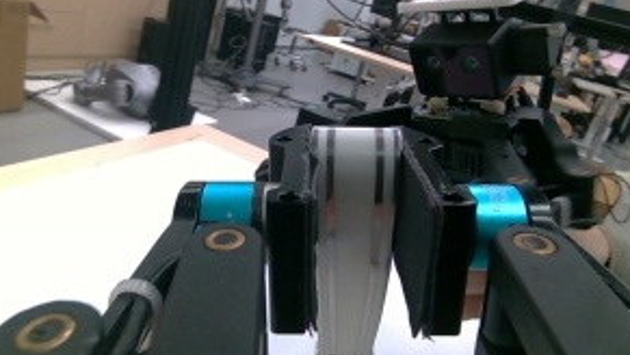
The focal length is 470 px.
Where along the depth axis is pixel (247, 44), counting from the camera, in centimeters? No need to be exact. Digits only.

400

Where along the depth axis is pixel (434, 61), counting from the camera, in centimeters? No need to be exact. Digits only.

20

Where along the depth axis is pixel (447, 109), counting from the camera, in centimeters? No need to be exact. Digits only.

21

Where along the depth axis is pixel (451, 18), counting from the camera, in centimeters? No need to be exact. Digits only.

20

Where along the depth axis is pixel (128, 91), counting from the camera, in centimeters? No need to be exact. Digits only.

231

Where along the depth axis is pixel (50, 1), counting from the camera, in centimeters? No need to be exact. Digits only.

266

